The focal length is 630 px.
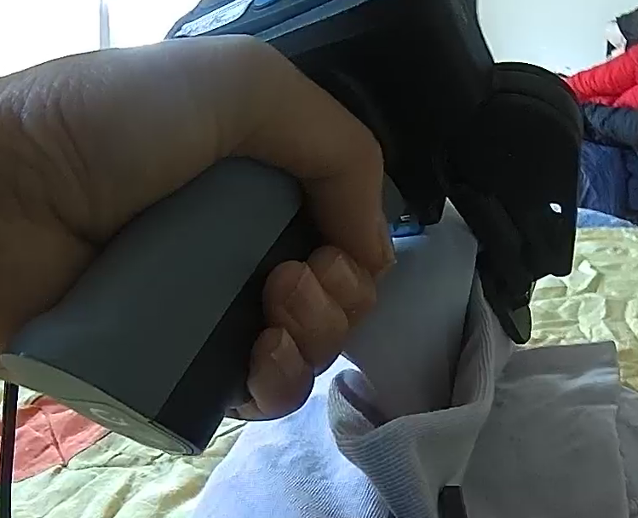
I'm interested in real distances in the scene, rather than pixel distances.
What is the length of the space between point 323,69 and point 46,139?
0.076 metres

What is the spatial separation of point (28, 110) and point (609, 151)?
62.81 inches

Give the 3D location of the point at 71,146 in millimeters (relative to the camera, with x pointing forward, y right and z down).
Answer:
(108, -45, -21)

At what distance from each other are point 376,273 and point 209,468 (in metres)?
0.163

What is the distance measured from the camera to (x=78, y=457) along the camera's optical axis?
298mm

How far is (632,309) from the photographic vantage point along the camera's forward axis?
432 mm

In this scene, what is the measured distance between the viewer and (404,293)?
189 millimetres

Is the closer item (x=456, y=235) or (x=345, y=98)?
(x=345, y=98)

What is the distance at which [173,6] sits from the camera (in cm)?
229.6

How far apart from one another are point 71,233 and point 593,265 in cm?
54.0

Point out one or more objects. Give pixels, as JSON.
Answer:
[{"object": "black cable", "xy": [6, 492]}]

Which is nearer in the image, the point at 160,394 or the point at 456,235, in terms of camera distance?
the point at 160,394

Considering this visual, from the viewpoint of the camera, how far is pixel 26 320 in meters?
0.115

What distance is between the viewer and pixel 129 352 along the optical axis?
0.105 metres

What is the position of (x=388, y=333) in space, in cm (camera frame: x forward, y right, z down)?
(18.1, 2.0, 2.1)

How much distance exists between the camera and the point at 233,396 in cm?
13.0

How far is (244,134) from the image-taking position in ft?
0.418

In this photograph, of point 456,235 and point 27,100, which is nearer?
point 27,100
